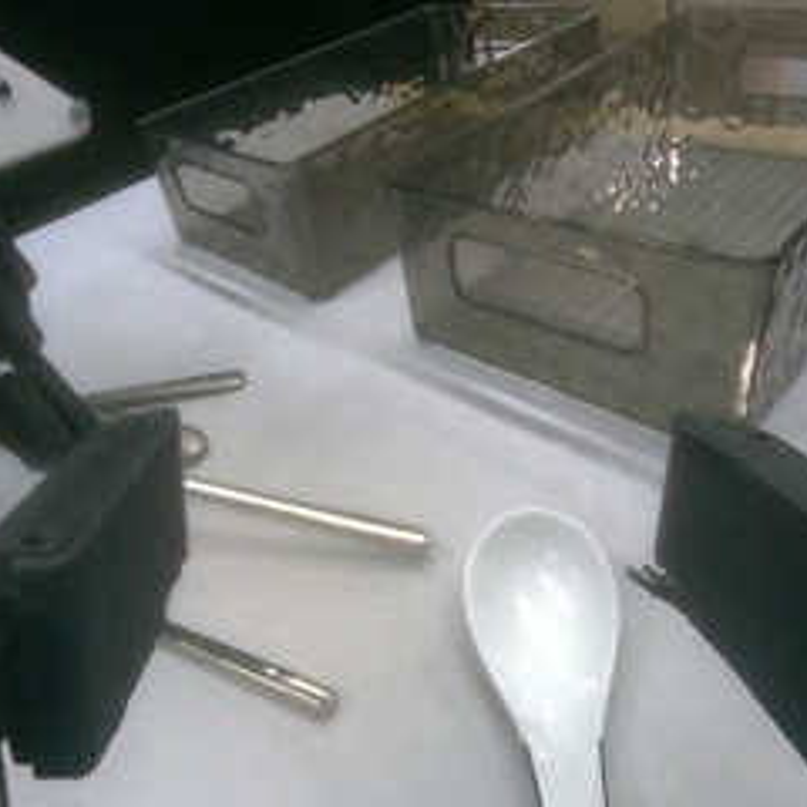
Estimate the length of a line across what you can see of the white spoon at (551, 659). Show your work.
Real size ≈ 3.4 cm
Opposite edges: (482, 659), (613, 659)
Size in the image = 613 - 482 = 131 px
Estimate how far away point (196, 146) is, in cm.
38.6
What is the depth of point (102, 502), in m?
0.07
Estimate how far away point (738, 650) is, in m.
0.09
